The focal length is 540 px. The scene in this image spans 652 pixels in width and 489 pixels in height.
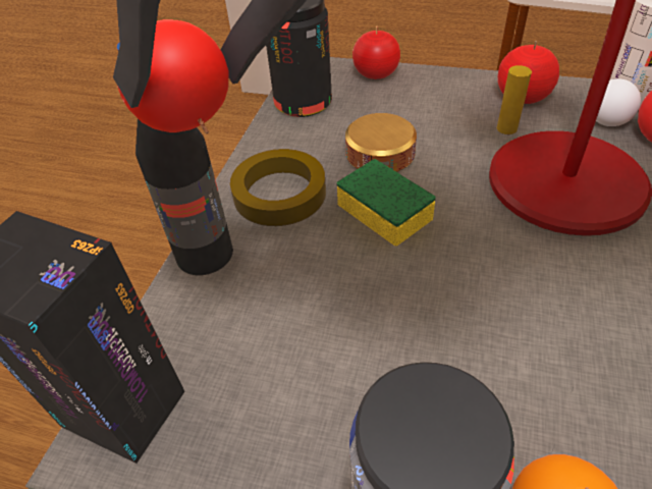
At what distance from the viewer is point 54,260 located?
31.5 centimetres

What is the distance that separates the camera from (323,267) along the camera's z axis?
0.55m

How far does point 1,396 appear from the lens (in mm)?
1175

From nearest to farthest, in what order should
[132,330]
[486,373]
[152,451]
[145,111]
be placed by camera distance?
[145,111] < [132,330] < [152,451] < [486,373]

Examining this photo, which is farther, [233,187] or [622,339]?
[233,187]

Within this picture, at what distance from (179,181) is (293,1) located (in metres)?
0.20

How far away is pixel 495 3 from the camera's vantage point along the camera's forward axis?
239.3cm

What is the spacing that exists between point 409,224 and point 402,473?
323 millimetres

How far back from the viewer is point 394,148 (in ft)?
2.02

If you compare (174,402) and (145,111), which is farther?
(174,402)

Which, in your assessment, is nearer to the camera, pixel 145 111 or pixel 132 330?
pixel 145 111

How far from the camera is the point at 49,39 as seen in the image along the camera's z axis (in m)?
2.38

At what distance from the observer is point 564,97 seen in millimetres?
733

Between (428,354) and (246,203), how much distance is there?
251 millimetres

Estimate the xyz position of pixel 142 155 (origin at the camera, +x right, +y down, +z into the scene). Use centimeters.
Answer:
(-15.3, -7.4, 44.8)

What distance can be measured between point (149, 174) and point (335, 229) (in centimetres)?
20.7

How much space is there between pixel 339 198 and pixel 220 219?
0.462ft

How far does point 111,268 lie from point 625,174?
535mm

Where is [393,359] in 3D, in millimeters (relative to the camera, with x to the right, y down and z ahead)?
(59, 100, 469)

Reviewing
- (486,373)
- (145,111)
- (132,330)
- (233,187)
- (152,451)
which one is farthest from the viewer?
(233,187)

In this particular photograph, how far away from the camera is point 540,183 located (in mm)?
588

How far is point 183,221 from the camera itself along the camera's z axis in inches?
19.34

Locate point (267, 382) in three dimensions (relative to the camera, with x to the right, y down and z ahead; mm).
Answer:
(-50, 118, 460)
